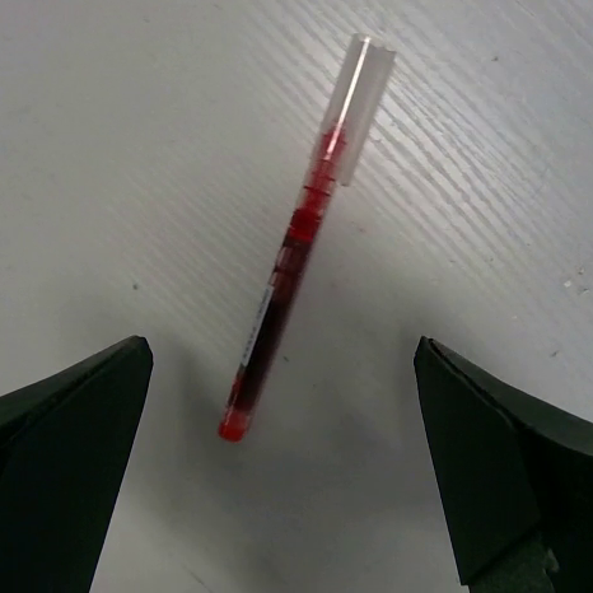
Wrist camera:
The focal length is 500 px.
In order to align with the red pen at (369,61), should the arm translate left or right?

right

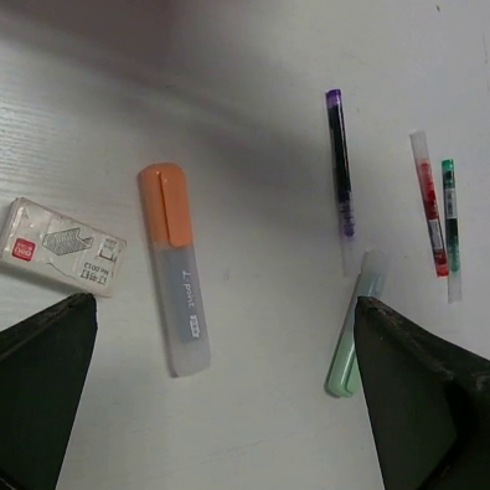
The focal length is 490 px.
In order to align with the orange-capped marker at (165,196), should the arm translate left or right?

left

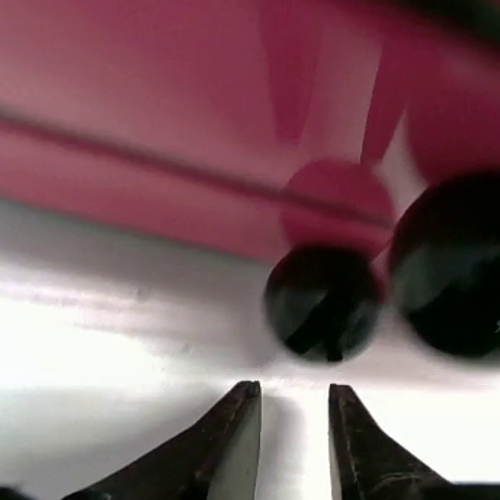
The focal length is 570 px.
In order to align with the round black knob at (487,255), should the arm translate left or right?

right

